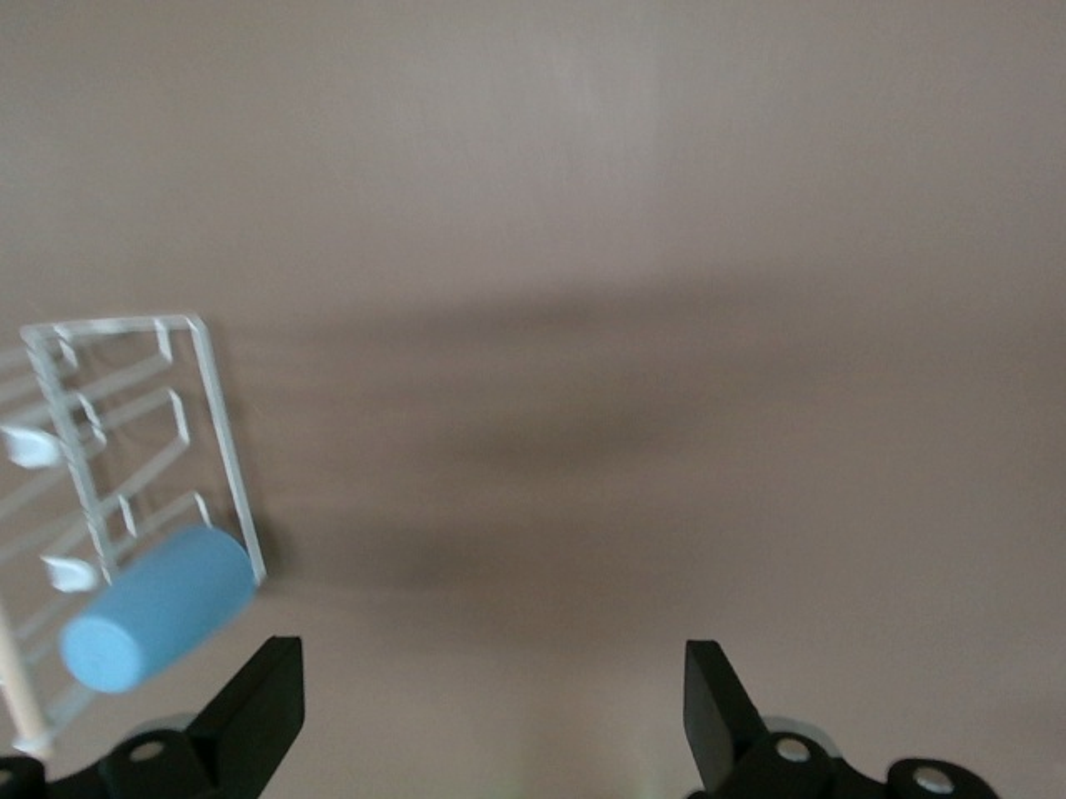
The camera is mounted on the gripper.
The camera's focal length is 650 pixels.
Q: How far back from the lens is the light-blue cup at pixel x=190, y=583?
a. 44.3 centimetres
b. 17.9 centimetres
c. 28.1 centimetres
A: a
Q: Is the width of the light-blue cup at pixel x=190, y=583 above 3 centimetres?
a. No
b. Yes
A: b
